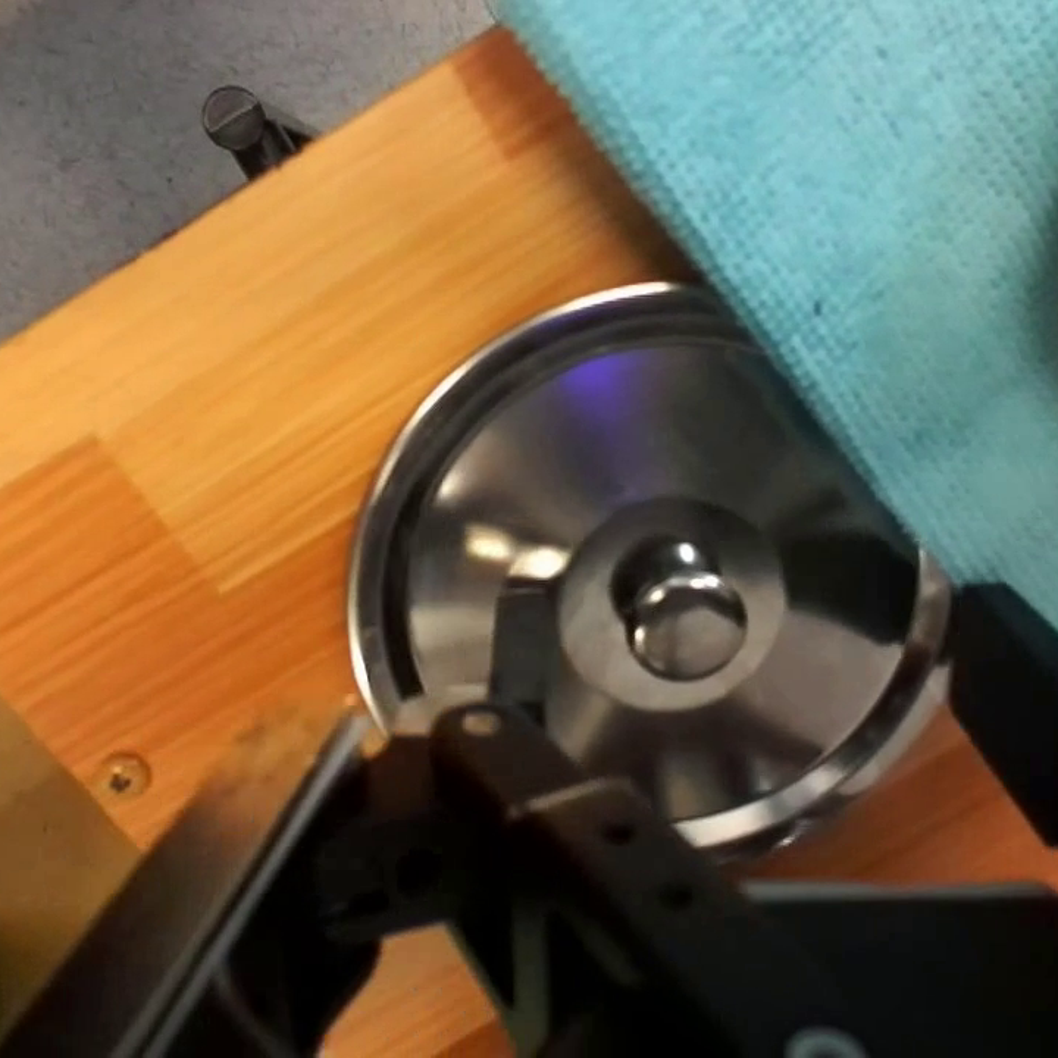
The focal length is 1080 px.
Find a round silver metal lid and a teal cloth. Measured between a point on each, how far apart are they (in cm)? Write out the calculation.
Round silver metal lid: pixel (613, 468), depth ≈ 16.4 cm
Teal cloth: pixel (860, 141), depth ≈ 14.5 cm
Offset in the image plane ≈ 5.4 cm
Depth offset = 16.4 - 14.5 = 1.9 cm
Straight-line distance = √(offset in the image plane² + depth offset²) = √(5.4² + 1.9²) = 5.7 cm
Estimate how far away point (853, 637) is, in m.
0.175
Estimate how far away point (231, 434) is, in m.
0.158
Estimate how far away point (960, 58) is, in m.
0.143
